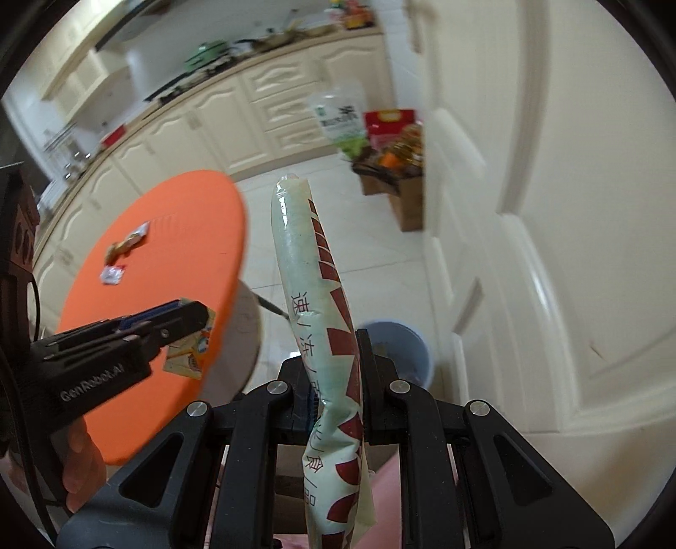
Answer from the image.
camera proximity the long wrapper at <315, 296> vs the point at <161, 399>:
the long wrapper at <315, 296>
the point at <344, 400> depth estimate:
6.7cm
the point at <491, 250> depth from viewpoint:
32.3cm
